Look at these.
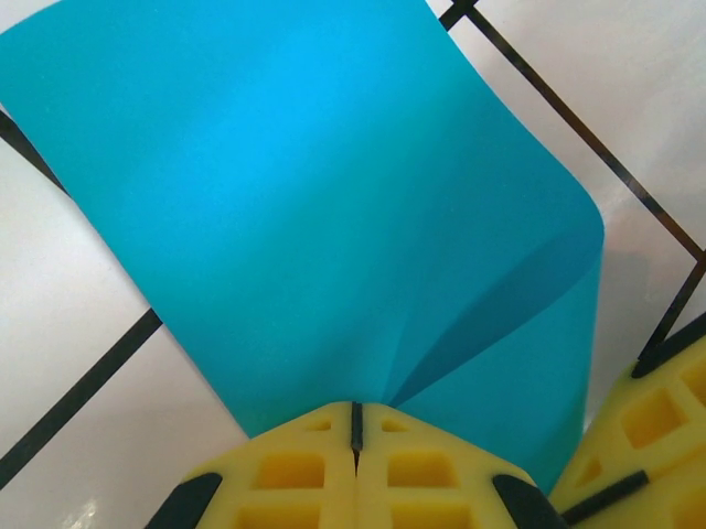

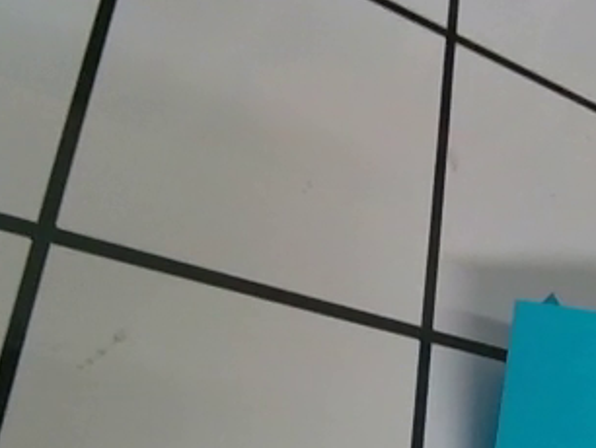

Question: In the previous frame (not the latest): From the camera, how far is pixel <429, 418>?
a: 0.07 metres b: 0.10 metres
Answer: b

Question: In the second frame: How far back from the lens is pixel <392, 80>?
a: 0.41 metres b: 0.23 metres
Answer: b

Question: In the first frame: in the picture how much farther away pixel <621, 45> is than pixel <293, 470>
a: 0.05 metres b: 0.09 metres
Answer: a

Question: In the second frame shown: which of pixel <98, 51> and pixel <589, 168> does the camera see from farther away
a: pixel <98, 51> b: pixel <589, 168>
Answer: b

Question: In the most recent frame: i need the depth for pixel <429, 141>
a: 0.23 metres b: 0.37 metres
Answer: a

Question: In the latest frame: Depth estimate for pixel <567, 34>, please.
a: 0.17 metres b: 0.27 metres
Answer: b

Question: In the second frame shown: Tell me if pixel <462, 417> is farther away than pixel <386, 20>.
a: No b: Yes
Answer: a

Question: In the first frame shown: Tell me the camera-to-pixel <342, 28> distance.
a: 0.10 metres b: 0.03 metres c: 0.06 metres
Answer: a

